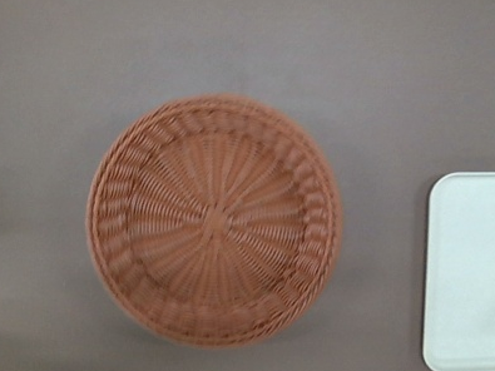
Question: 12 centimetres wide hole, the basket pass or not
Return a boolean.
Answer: false

